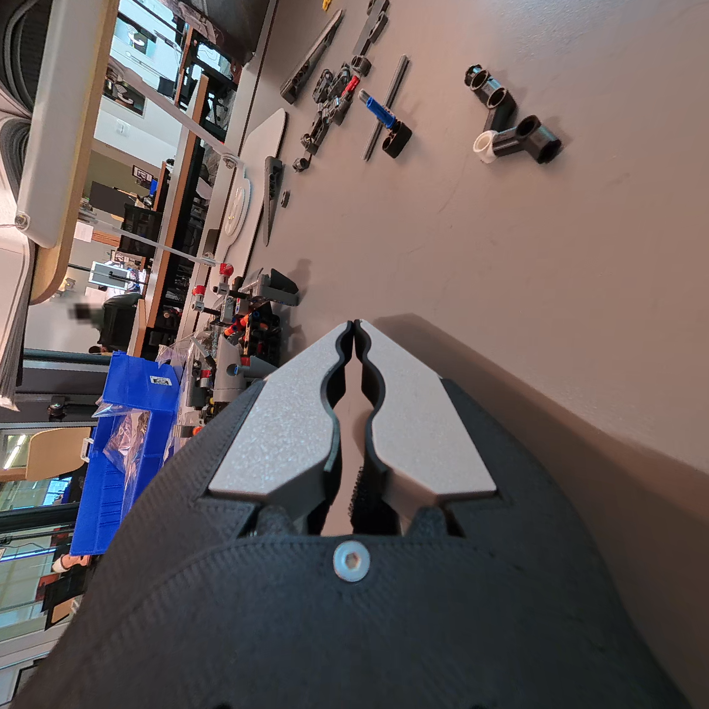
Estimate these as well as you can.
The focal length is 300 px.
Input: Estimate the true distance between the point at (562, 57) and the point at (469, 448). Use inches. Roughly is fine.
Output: That's roughly 5 inches.
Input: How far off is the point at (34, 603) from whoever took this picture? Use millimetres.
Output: Close to 4292 millimetres.
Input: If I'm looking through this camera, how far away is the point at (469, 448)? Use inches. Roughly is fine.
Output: The depth is 3 inches.
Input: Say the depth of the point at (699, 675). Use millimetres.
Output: 61 millimetres.
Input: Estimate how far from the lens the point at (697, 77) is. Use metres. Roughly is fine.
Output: It's 0.08 metres away.
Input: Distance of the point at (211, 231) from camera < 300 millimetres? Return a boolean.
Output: False
